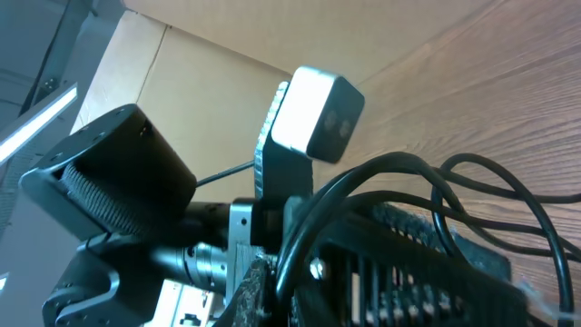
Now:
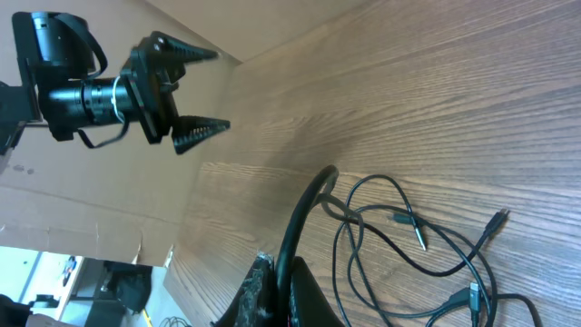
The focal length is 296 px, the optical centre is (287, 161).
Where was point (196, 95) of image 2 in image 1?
hidden
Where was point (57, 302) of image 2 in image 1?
[199, 321]
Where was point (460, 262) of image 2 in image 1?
out of view
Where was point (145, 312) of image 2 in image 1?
out of view
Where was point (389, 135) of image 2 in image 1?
[532, 155]
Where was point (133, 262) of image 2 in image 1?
hidden
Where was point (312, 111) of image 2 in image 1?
[427, 135]
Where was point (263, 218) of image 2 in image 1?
hidden
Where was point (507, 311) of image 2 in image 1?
out of view
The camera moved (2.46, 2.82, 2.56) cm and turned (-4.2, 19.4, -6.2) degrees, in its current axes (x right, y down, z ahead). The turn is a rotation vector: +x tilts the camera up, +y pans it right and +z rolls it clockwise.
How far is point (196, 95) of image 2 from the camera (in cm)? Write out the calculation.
Match in image 1: hidden, so can't triangulate
Depth by eye ~ 103.6 cm
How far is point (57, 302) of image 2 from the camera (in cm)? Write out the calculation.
Match in image 1: (199, 321)
Lens distortion: small
Corrected for the turn = (199, 321) rotated by (4.2, -19.4, 6.2) degrees = (59, 303)
Parallax in x = 59 - 57 = 2 px, too small to triangulate
Depth by eye ~ 288.8 cm
